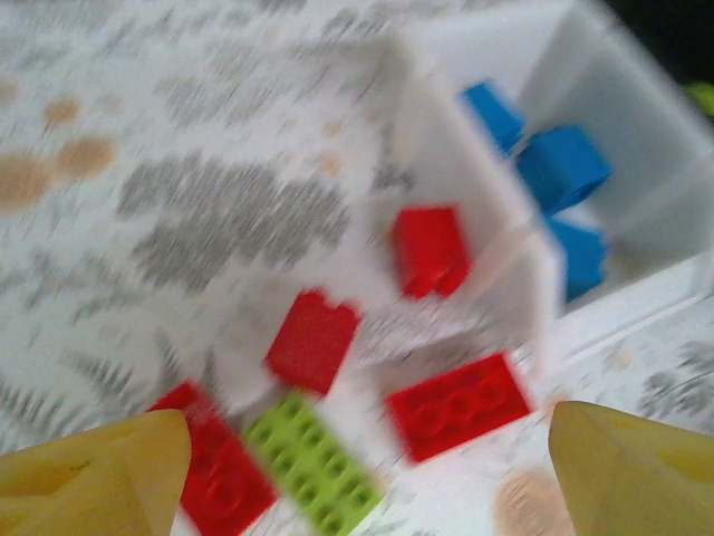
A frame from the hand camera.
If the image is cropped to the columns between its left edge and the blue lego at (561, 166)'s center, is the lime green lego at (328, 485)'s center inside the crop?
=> Yes.
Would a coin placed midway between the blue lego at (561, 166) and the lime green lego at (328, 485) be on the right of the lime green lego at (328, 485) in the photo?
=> Yes.
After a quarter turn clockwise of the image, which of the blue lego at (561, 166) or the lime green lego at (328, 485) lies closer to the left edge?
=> The lime green lego.
